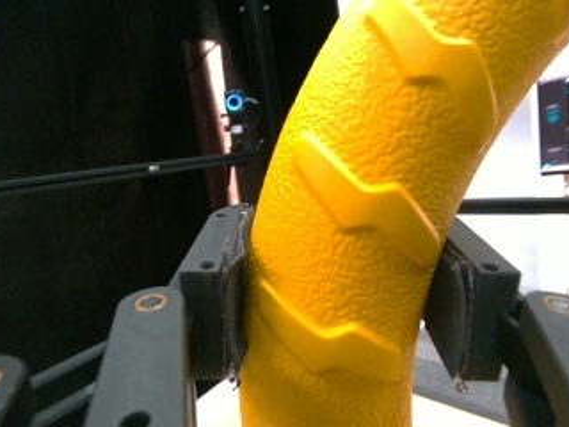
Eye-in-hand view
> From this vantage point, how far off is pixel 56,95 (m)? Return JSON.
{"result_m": 1.076}
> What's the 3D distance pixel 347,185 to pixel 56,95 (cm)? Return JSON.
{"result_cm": 123.6}
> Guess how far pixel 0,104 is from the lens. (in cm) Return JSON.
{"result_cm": 99.1}
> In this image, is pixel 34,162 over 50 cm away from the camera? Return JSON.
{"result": true}
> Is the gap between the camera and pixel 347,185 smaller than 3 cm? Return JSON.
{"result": false}
